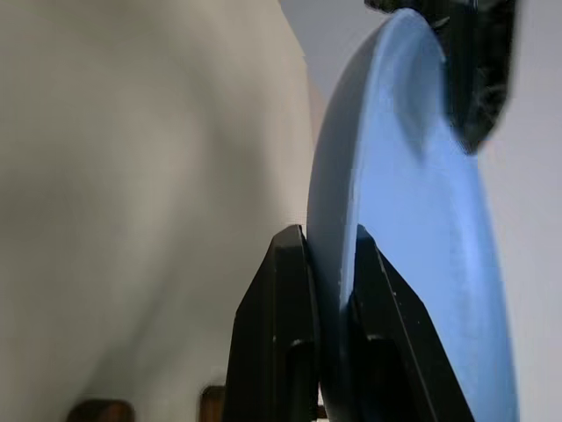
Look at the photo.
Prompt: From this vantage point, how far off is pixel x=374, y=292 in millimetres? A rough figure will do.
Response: Measured from the camera, pixel x=374, y=292 is 64 millimetres away.

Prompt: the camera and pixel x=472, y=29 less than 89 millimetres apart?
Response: No

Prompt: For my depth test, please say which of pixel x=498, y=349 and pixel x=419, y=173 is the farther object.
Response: From the camera's viewpoint, the farther of pixel x=498, y=349 and pixel x=419, y=173 is pixel x=498, y=349.

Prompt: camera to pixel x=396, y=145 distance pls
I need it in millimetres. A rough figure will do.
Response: The range from the camera to pixel x=396, y=145 is 143 millimetres.

